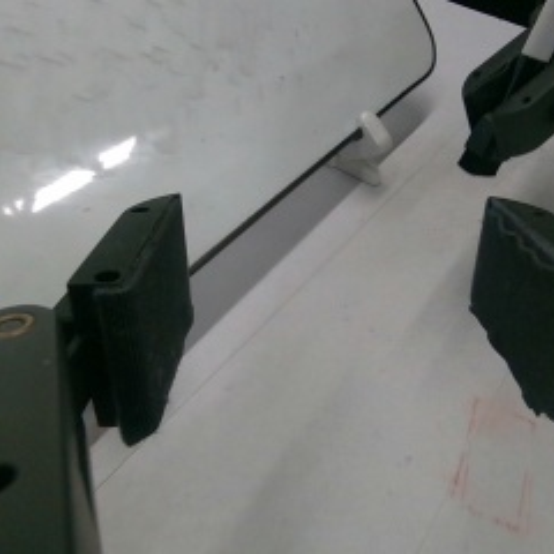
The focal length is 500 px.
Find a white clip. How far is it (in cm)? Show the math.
Position in the image: (358, 160)
Opposite edges: (353, 176), (380, 122)
Size in pixels = √((380 − 353)² + (176 − 122)²) = 60 px
Real size ≈ 3.4 cm
Depth = focal length × real size ÷ size in pixels = 500 × 3.4 ÷ 60 = 28.3 cm
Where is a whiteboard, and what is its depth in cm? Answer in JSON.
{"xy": [15, 116], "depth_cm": 15.6}
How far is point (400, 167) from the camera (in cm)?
29.6
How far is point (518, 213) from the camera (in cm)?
9.9
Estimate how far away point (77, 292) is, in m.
0.078
